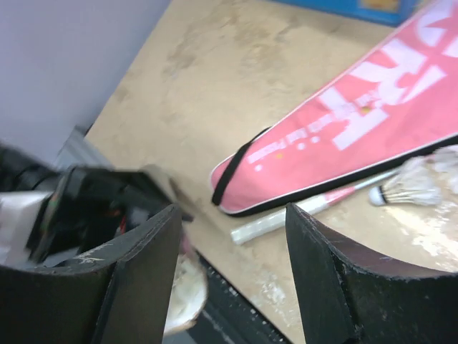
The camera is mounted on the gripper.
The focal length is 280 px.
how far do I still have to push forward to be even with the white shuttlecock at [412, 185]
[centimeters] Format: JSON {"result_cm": 13.7}
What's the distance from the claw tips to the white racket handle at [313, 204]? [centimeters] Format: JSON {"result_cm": 30.1}
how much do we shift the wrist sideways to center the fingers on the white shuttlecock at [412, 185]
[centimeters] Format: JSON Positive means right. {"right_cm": 22.8}
